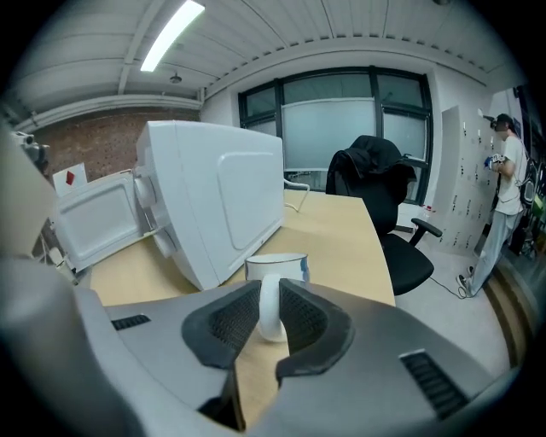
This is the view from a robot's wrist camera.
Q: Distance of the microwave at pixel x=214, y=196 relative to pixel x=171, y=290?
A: Around 22.0 cm.
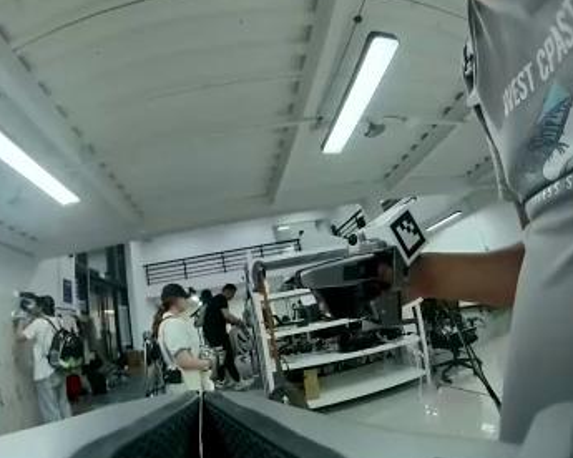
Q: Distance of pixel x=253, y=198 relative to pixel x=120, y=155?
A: Around 198.1 cm.
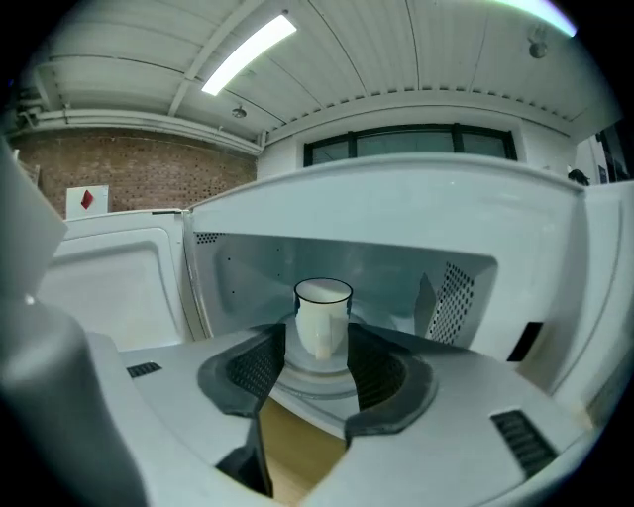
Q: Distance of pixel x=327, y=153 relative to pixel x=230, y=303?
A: Around 310.2 cm.
